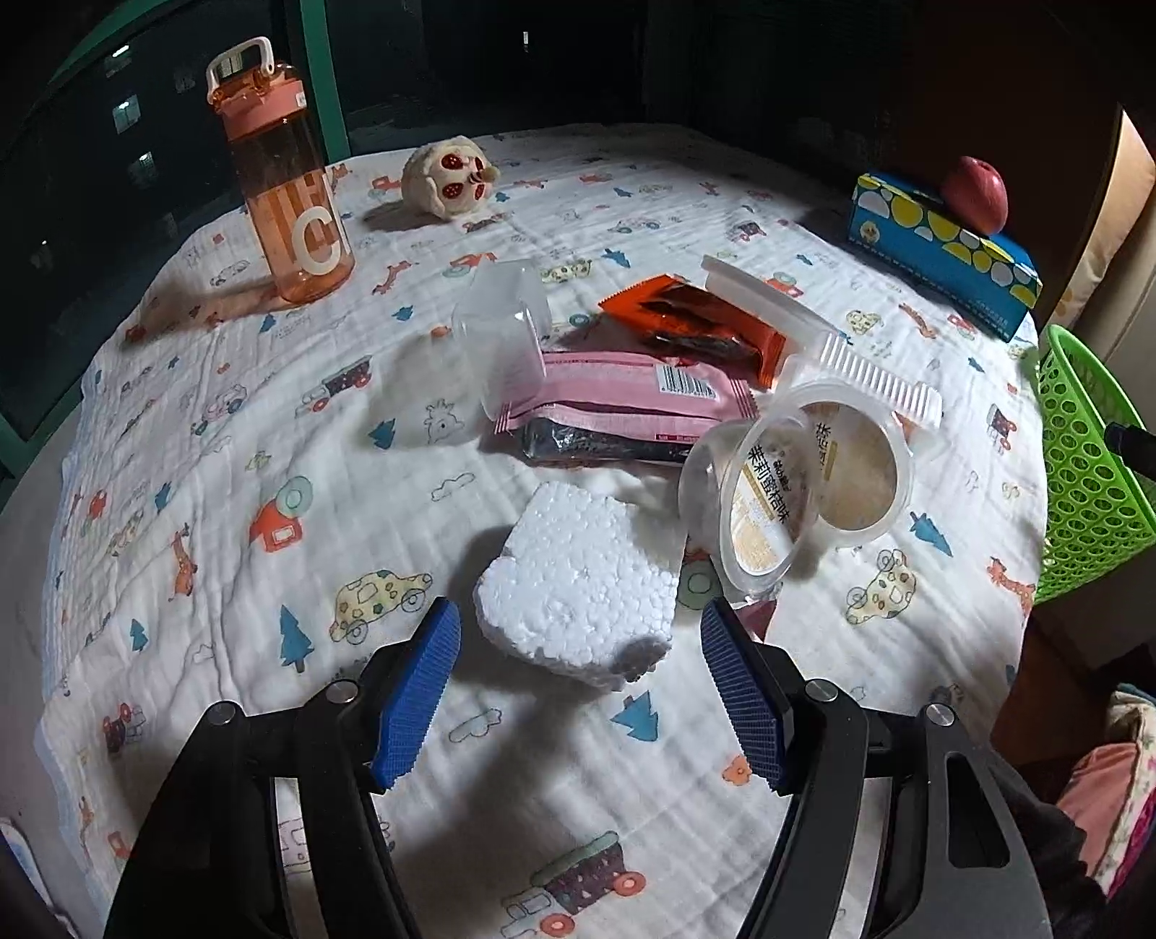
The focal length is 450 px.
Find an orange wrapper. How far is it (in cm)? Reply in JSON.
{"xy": [694, 326], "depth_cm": 22.0}
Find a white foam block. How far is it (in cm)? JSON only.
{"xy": [578, 576], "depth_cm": 14.3}
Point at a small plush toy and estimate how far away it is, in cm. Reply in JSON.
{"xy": [452, 176], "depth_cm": 32.0}
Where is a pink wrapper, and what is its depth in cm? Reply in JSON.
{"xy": [622, 396], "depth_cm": 19.9}
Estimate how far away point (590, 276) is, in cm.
29.5
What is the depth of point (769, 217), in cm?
38.0
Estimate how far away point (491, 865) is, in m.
0.110
